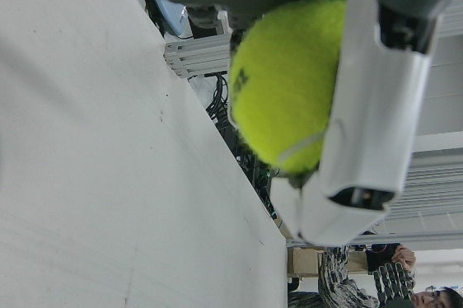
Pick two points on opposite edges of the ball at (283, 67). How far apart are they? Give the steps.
Physical size ≈ 4.9 cm
Edges: (268, 163), (294, 2)
Size in the image = √((294 − 268)² + (163 − 2)²) = 163 px
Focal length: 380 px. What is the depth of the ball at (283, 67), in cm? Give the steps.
Distance = focal length × physical size ÷ size in the image = 380 × 4.9 ÷ 163 = 11.4 cm
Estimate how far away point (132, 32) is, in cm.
55.4
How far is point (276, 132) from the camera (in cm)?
11.1
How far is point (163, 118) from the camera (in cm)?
61.9
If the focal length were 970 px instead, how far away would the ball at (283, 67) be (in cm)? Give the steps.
Distance = focal length × physical size ÷ size in the image = 970 × 4.9 ÷ 163 = 29.2 cm
